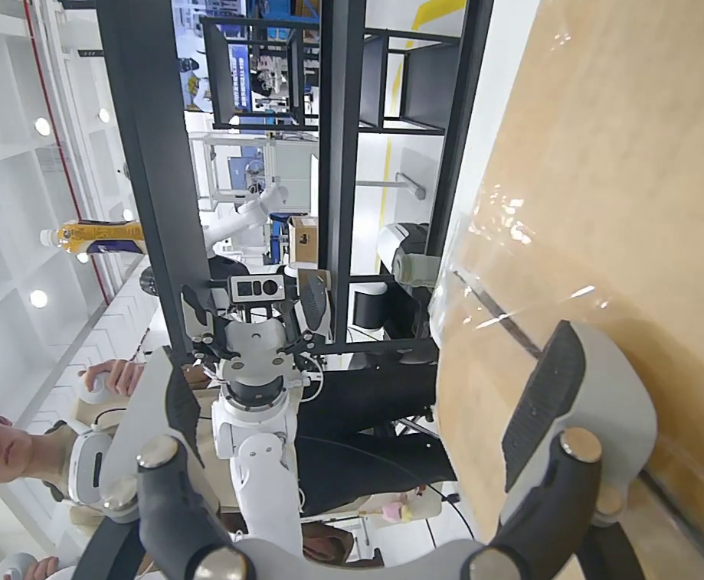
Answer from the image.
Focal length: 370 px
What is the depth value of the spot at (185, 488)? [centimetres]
7.2 centimetres

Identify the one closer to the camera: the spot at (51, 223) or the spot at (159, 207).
the spot at (159, 207)

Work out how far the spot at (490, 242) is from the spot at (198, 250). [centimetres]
81.9 centimetres

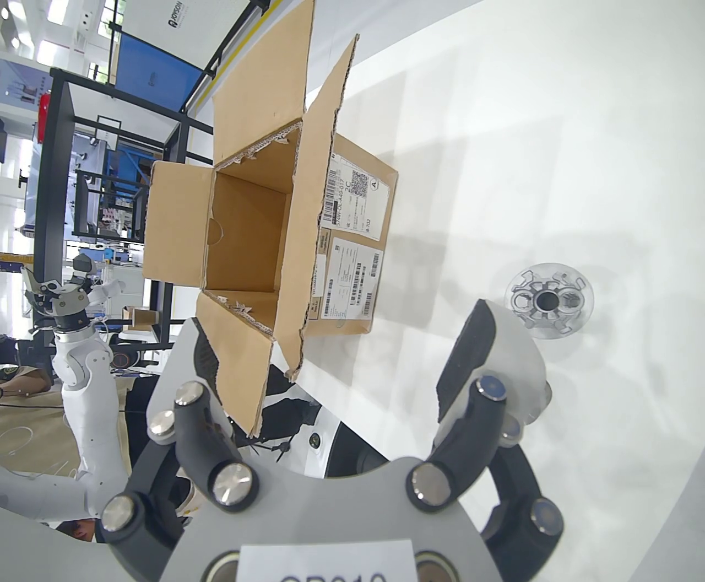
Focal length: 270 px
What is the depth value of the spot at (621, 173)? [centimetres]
20.6 centimetres

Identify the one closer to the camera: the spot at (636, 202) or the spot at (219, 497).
the spot at (219, 497)

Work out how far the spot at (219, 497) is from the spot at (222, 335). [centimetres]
36.2 centimetres

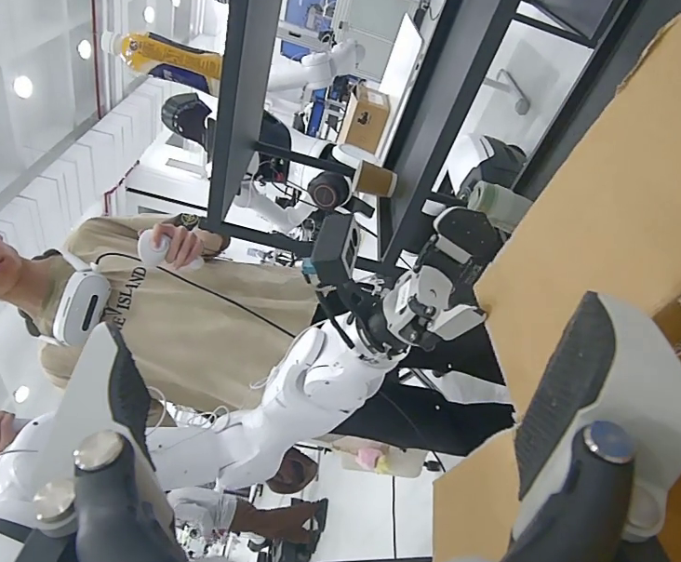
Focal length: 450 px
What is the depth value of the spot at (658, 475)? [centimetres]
7.4 centimetres

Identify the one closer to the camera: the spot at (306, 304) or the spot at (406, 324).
the spot at (406, 324)

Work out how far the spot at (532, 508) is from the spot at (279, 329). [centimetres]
84.0 centimetres

